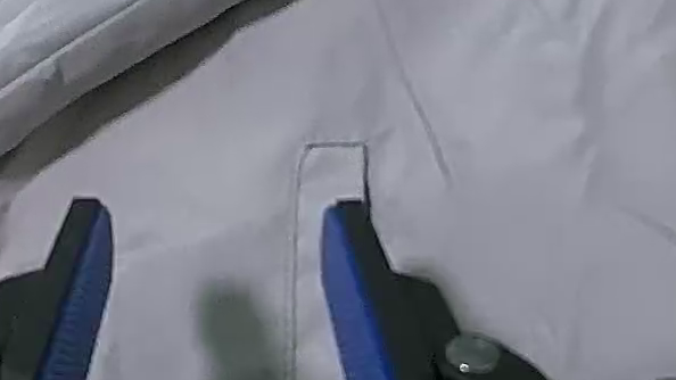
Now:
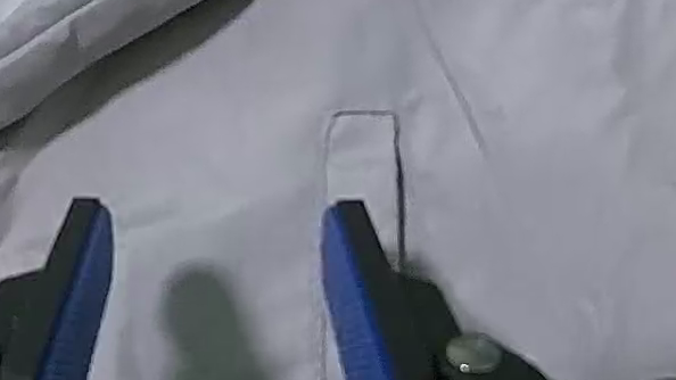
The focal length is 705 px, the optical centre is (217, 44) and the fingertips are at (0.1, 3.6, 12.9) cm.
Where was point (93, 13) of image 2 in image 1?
[79, 50]
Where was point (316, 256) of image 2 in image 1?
[290, 279]
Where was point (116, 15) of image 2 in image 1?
[100, 52]
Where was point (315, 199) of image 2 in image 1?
[287, 225]
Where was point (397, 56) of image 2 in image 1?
[369, 89]
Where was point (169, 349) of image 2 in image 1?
[151, 368]
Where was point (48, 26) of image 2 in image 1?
[35, 63]
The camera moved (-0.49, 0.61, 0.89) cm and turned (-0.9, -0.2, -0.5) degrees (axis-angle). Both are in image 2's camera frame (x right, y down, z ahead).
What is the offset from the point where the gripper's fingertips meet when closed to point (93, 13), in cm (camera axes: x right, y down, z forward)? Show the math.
Match in image 1: (79, 50)
Lens distortion: small
Corrected for the turn = (79, 50) rotated by (0.9, 0.2, 0.5) degrees = (82, 38)
Disparity in y = 38 − 13 = 25 px
Pixels from centre = 38 − 44 = -6 px
Depth = (focal length × move down − pixels from centre × move ahead) / disparity = (705 × 0.61 − (-6) × 0.89) / 25 = (430.05 − (-5.34)) / 25 = 435.39 / 25 = 17.4 cm
Right of the camera = (x − centre x) × depth / focal length = (93 − 217) × 17.4 / 705 = -3.1 cm
Down from the camera = (y − centre y) × depth / focal length = (13 − 44) × 17.4 / 705 = -0.8 cm
Offset = (right, down, depth) − fingertips = (-3.1, -0.8, 17.4) − (0.1, 3.6, 12.9) = (-3.2, -4.4, 4.5) cm
Would the fingertips close on that exact spot? no
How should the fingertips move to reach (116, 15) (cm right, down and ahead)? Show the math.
Match in image 1: (100, 52)
Lens distortion: small
Corrected for the turn = (100, 52) rotated by (0.9, 0.2, 0.5) degrees = (103, 40)
Disparity in y = 40 − 15 = 25 px
Pixels from centre = 40 − 44 = -4 px
Depth = (focal length × move down − pixels from centre × move ahead) / disparity = (705 × 0.61 − (-4) × 0.89) / 25 = (430.05 − (-3.56)) / 25 = 433.61 / 25 = 17.3 cm
Right of the camera = (x − centre x) × depth / focal length = (116 − 217) × 17.3 / 705 = -2.5 cm
Down from the camera = (y − centre y) × depth / focal length = (15 − 44) × 17.3 / 705 = -0.7 cm
Offset = (right, down, depth) − fingertips = (-2.5, -0.7, 17.3) − (0.1, 3.6, 12.9) = (-2.6, -4.3, 4.4) cm
Would the fingertips close on that exact spot? no
